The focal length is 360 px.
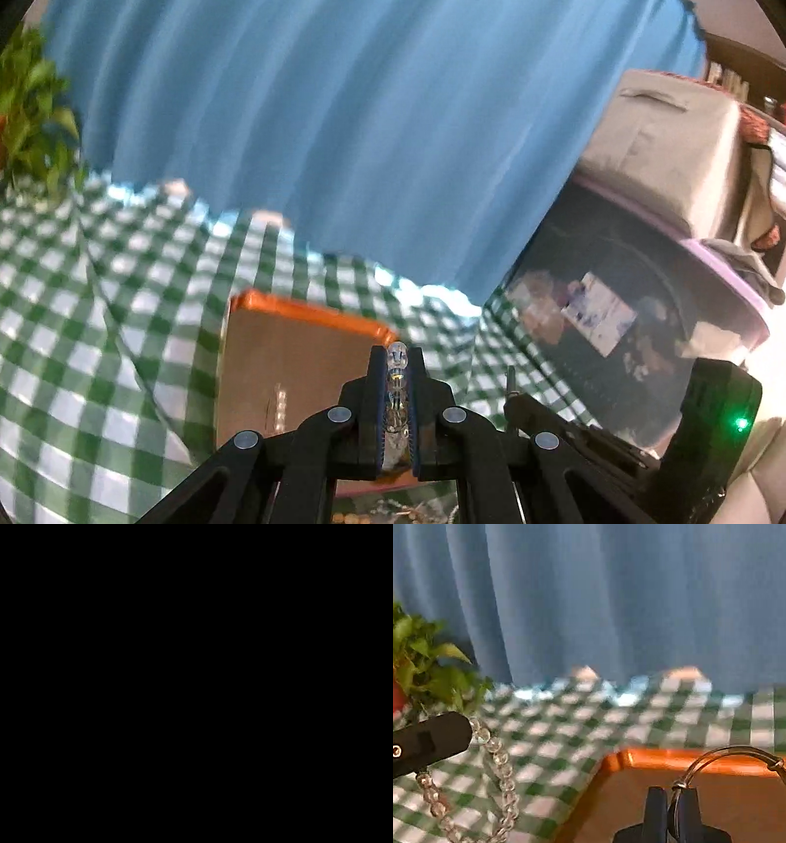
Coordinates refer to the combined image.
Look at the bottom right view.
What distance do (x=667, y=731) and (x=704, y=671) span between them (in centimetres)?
15.9

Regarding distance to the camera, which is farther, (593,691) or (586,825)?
(593,691)

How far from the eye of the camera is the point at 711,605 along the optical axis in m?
0.503

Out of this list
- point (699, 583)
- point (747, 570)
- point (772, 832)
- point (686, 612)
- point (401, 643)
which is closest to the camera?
point (772, 832)

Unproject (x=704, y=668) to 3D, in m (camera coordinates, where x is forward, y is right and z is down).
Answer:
(0.590, 0.195, -0.026)

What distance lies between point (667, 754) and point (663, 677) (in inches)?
10.27

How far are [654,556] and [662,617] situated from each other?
0.353ft

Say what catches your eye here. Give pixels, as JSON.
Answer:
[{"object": "tray", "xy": [733, 762]}, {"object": "bead bracelet", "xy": [482, 805]}]

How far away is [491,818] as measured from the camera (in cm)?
39.3

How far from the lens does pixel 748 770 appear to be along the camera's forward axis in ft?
1.239

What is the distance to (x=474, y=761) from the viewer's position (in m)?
0.537

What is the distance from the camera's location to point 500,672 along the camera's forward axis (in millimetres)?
759

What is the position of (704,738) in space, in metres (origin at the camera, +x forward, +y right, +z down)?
(0.458, 0.152, 0.073)

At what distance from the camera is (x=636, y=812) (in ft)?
1.207

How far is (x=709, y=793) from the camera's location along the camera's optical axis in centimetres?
36.7

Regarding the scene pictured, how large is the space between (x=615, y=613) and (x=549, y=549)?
0.189 metres

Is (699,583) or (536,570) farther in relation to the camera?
(536,570)

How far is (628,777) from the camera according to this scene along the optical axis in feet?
1.400
